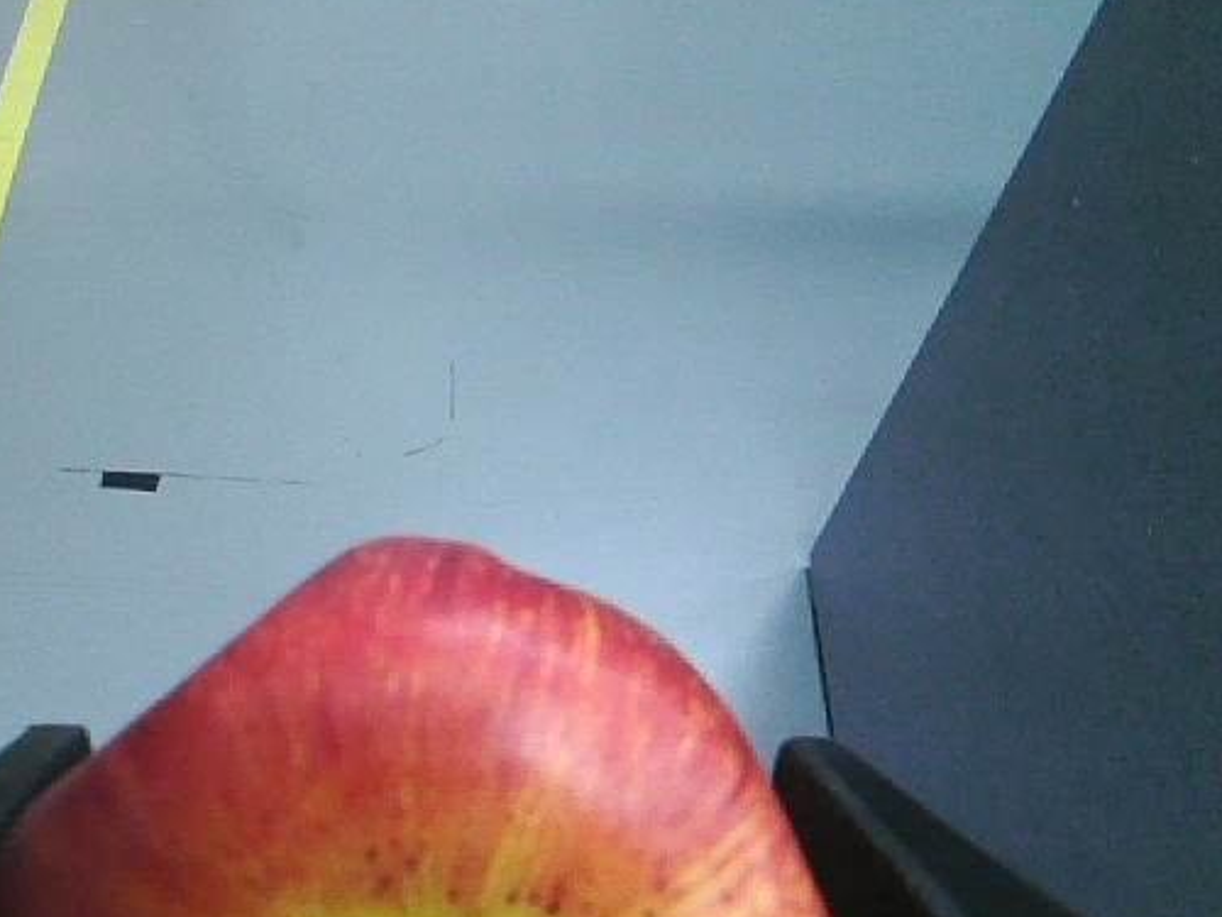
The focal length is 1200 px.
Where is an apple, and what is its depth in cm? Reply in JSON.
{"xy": [438, 866], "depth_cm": 9.5}
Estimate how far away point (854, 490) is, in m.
1.092
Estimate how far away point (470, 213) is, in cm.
150.3
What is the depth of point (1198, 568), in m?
0.575
